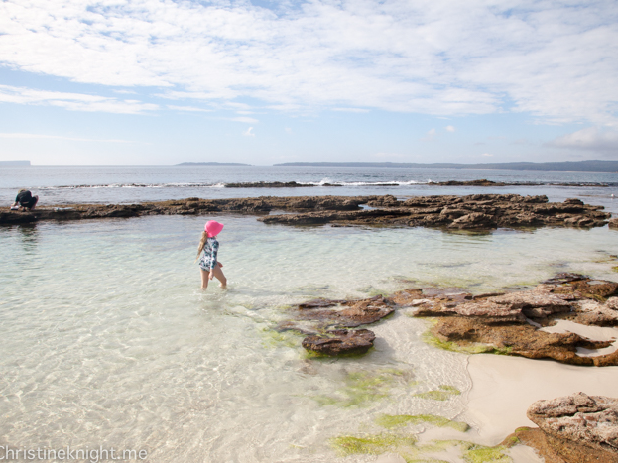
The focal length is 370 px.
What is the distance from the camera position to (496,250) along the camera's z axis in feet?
42.3

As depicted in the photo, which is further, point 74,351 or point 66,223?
point 66,223

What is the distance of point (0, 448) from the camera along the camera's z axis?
12.0ft

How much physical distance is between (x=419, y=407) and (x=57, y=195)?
42.1m

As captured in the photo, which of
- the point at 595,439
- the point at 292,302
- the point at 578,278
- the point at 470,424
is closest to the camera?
the point at 595,439

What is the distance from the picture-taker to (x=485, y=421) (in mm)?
3798

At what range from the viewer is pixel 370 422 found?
385 cm

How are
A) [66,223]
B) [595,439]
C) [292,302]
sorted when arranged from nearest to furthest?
[595,439], [292,302], [66,223]

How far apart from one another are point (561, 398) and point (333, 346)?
275cm

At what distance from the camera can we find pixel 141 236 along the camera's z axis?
15493 millimetres

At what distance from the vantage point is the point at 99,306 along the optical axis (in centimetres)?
725

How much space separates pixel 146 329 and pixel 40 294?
10.9 ft

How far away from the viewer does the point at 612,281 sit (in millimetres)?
8967

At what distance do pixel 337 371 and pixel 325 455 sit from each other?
152 cm

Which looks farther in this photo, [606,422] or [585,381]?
[585,381]

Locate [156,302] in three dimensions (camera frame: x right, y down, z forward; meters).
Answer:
(-3.05, 1.43, 7.48)

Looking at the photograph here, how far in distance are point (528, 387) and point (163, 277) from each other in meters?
8.01

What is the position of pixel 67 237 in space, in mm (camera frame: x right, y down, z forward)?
(-9558, 243, 14966)

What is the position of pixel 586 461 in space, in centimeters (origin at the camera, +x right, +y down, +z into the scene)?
(232, 192, 301)

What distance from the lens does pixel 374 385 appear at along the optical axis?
4.58 meters

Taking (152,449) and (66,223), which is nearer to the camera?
(152,449)

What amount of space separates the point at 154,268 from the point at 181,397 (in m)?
6.43

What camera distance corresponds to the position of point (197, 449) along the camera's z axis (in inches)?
140
